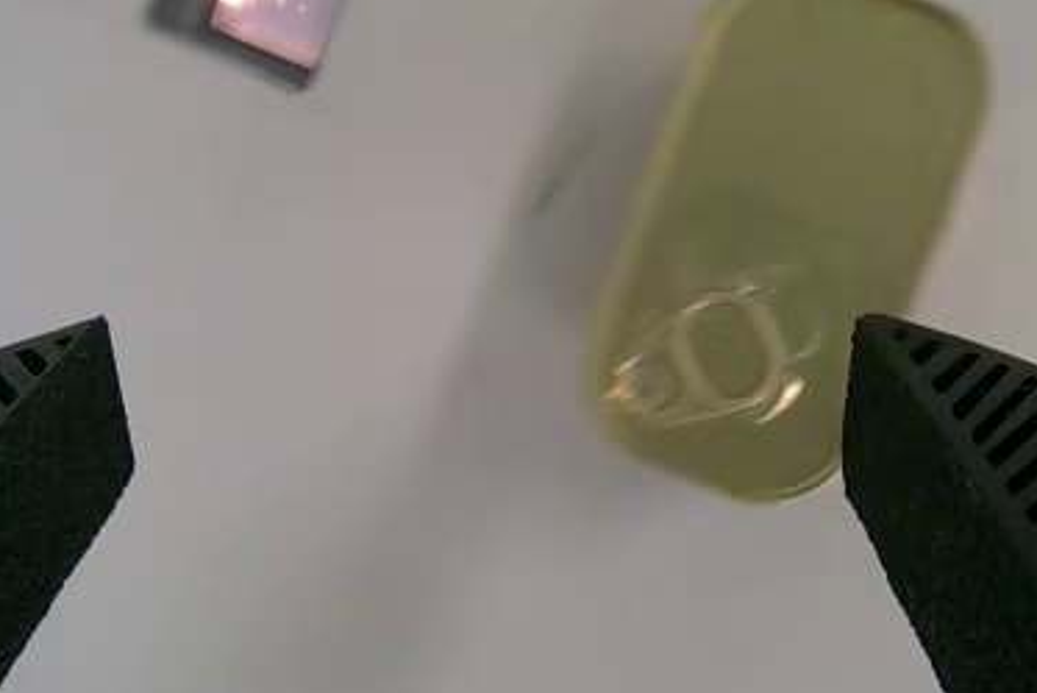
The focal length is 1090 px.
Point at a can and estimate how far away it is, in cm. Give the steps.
Pixel: (818, 134)
Opposite edges: (645, 171), (917, 286)
Span in the image = sqrt((917 - 645)^2 + (286 - 171)^2) = 295 px
Physical span: about 5.6 cm
Depth = focal length * physical span / span in the image = 1090 * 5.6 / 295 = 20.7 cm
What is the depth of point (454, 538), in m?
0.279
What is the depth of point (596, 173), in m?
0.265
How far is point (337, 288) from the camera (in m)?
0.281
